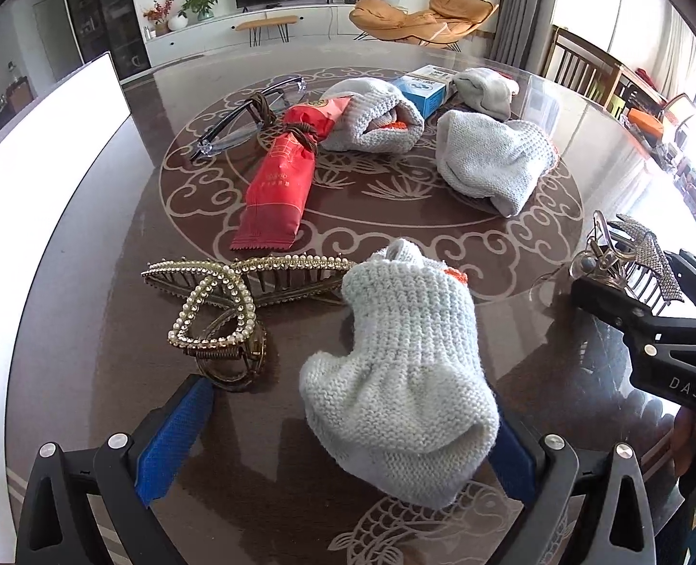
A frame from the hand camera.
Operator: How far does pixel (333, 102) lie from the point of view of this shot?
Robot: About 0.159m
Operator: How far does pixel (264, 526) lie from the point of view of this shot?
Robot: About 0.081m
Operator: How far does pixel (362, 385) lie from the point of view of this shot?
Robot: About 0.078m
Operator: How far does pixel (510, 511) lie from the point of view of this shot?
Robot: About 0.084m
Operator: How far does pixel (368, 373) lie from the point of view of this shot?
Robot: About 0.080m
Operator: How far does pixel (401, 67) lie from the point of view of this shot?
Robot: About 0.314m
